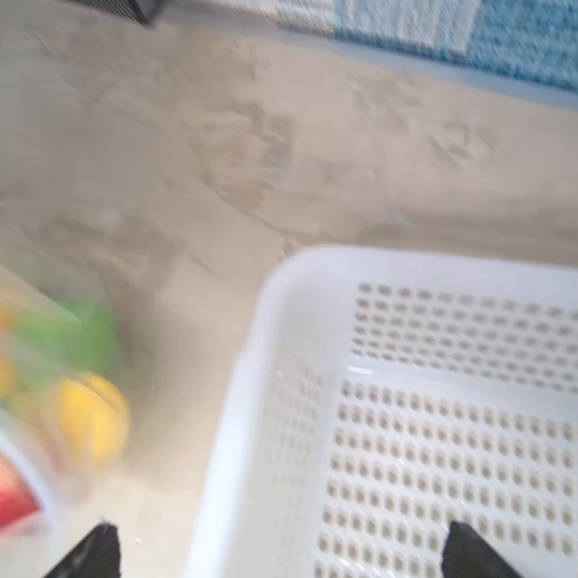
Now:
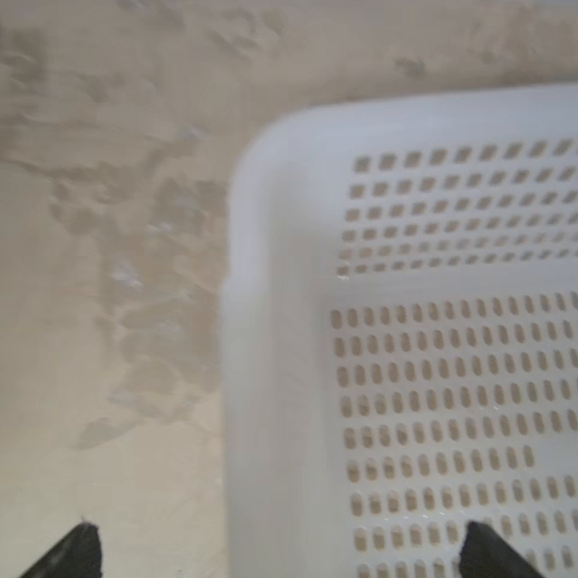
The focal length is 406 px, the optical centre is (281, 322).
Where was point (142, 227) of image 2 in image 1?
hidden
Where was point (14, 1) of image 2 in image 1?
[276, 91]
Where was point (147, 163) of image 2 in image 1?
[358, 239]
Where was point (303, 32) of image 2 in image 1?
[513, 149]
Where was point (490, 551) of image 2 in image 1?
on the gripper
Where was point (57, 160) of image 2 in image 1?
[289, 222]
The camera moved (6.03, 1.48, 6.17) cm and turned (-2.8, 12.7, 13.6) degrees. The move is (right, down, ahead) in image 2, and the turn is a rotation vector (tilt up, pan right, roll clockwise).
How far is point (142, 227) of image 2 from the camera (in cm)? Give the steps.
In image 1: hidden, so can't triangulate
Depth by eye ≈ 25.7 cm
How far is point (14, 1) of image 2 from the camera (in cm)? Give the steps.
In image 1: (276, 91)
Lens distortion: small, but non-square pixels can throw off triangulation
Depth by eye ≈ 30.0 cm
